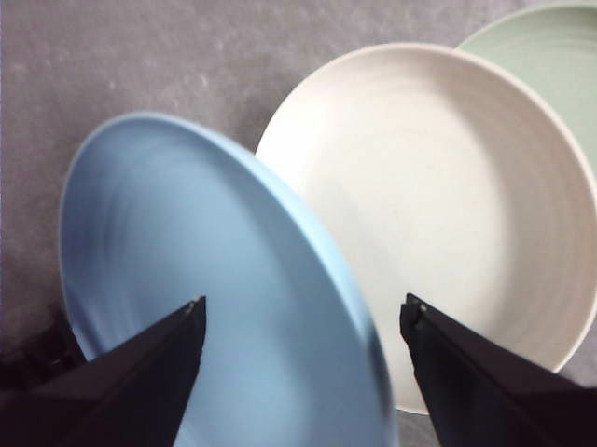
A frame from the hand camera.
The z-distance from the camera to the blue plate near column 233, row 307 is 18.5 centimetres.
The spot at pixel column 270, row 78 lies at roughly 39.5 centimetres from the camera.
A string stretched from the blue plate near column 233, row 307 to the spot at pixel column 422, row 386 would measure 9.3 centimetres.
The actual distance between the spot at pixel column 430, row 26 and the spot at pixel column 39, row 94 is close to 40.6 centimetres.
The scene depth at the spot at pixel column 198, row 37 is 39.0 centimetres.
A straight line from the spot at pixel column 90, row 285 to the spot at pixel column 477, row 106 would be 21.4 centimetres long.
